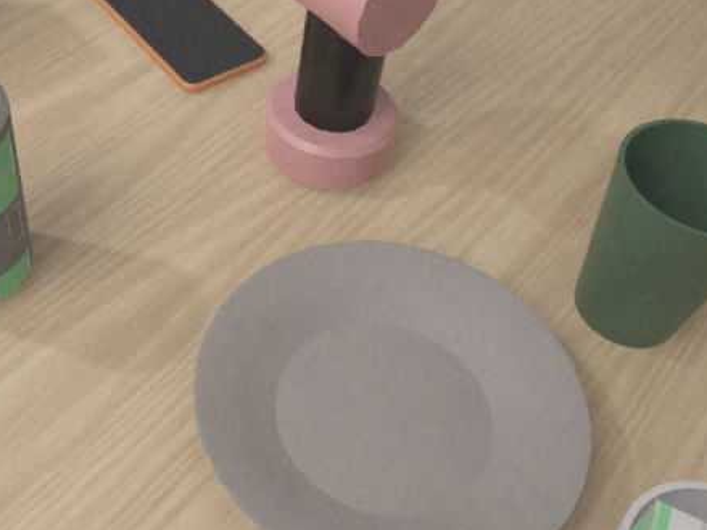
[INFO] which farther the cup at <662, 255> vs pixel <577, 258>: pixel <577, 258>
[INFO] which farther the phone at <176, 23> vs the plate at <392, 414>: the phone
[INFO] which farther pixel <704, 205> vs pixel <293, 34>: pixel <293, 34>
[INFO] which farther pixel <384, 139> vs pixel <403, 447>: pixel <384, 139>
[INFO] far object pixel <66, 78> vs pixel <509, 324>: pixel <66, 78>
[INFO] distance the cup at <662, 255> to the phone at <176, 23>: 37.0 cm
